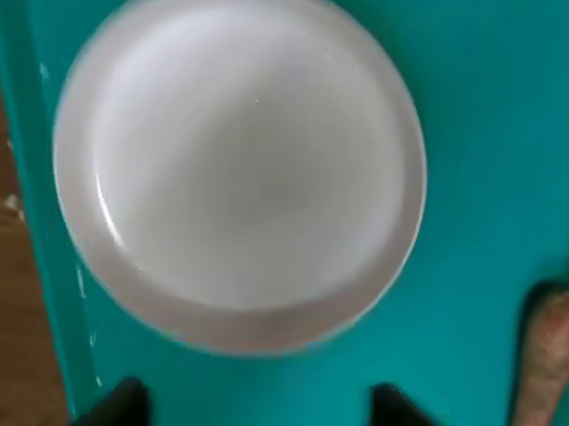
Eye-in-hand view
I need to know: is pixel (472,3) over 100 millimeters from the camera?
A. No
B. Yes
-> B
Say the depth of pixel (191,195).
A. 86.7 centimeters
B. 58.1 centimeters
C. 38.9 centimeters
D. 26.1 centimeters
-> D
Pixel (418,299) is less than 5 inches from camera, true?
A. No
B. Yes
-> A
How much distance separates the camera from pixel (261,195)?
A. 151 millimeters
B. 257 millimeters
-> B
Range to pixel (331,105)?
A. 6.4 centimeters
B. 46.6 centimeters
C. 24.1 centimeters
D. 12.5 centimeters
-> C
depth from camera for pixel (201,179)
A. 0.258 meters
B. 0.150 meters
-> A
